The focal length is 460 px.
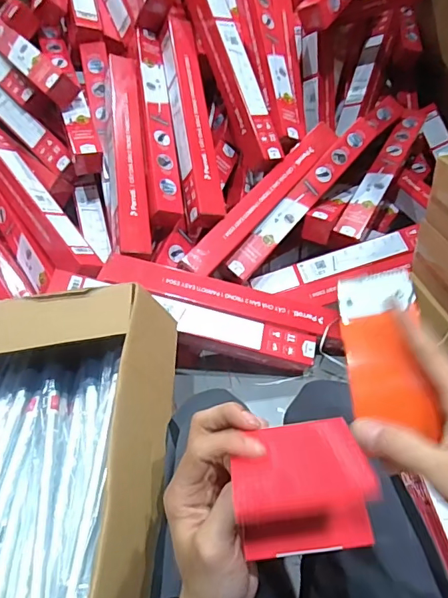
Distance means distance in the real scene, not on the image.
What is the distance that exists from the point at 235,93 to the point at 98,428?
1081 mm

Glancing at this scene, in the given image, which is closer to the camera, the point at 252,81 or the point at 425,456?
the point at 425,456

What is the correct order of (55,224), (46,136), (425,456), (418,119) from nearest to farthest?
(425,456)
(55,224)
(46,136)
(418,119)

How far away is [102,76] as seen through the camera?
1540 mm

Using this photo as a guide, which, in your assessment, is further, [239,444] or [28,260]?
[28,260]

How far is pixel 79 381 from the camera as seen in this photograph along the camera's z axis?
916 mm

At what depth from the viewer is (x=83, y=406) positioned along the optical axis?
0.87 meters

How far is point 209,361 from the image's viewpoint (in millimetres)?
1370

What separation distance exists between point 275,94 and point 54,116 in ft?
2.48

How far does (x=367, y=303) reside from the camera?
37.8cm

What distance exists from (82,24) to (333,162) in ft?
3.18

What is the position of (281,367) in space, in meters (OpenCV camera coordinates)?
(0.154, 0.186, 1.239)

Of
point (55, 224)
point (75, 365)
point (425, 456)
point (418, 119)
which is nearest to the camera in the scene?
point (425, 456)

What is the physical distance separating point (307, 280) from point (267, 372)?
1.021 feet

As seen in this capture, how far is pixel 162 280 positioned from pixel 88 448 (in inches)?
19.67

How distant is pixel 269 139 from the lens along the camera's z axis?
4.637 feet

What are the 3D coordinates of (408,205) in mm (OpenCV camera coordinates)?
(666, -338, 1664)

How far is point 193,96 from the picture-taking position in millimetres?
1410

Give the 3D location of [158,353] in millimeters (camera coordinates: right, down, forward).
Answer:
(-131, 108, 908)

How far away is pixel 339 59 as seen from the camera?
1.82 meters

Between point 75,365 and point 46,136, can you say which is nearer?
point 75,365

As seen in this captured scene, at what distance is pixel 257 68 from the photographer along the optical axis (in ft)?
5.00

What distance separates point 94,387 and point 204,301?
0.41 meters
